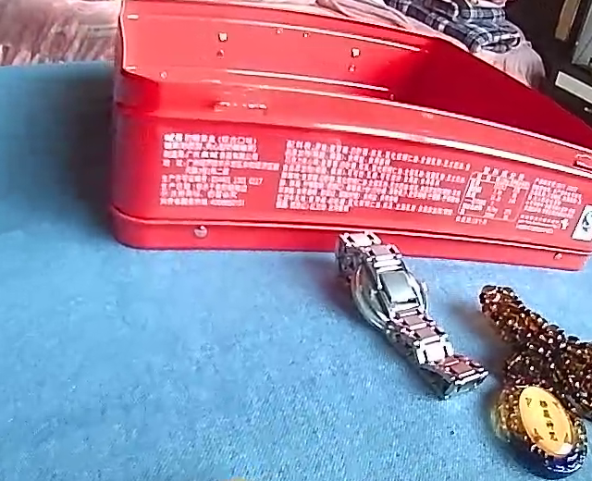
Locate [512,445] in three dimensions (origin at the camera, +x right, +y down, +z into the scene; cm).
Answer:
(6.9, 6.0, 16.0)

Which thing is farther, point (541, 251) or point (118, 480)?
point (541, 251)

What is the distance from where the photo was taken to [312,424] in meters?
0.154

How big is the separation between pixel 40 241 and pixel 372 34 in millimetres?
310

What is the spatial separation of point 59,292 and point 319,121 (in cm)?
10.9

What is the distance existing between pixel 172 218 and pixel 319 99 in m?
0.069

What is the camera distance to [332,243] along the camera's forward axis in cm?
23.5

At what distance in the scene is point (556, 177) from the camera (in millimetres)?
245

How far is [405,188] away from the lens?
0.751 ft

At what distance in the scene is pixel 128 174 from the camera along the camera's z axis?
0.200 meters

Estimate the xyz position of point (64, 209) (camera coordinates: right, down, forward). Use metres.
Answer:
(-0.098, -0.017, 0.231)

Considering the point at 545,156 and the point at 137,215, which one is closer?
the point at 137,215

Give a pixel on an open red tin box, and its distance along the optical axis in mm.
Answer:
(362, 145), 213 mm

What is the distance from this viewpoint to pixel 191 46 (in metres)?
0.390

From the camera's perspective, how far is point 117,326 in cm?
17.3

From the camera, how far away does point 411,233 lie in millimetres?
239

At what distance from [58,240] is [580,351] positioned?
0.202m

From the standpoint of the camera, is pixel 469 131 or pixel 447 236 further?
pixel 447 236
